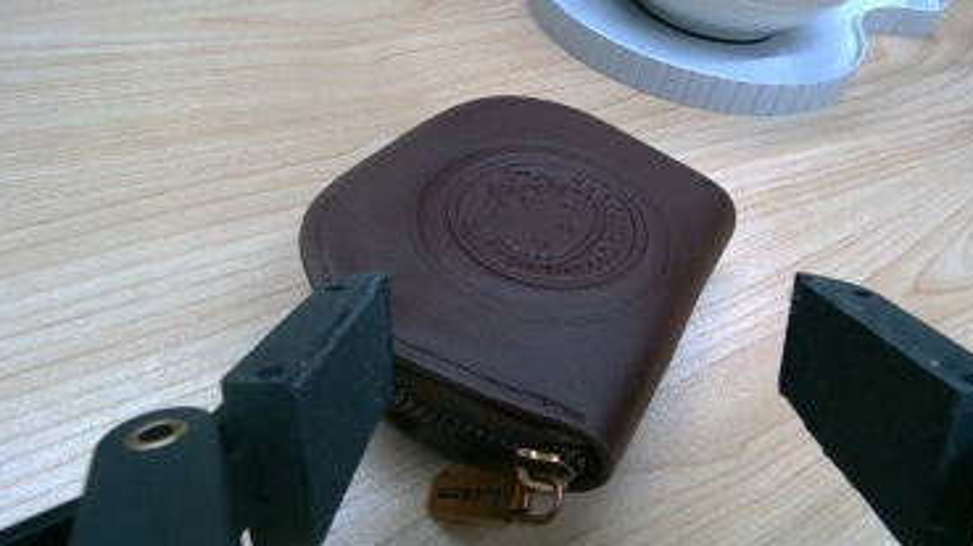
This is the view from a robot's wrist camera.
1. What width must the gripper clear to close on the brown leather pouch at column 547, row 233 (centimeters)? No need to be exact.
9
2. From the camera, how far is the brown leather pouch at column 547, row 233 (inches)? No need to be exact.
5
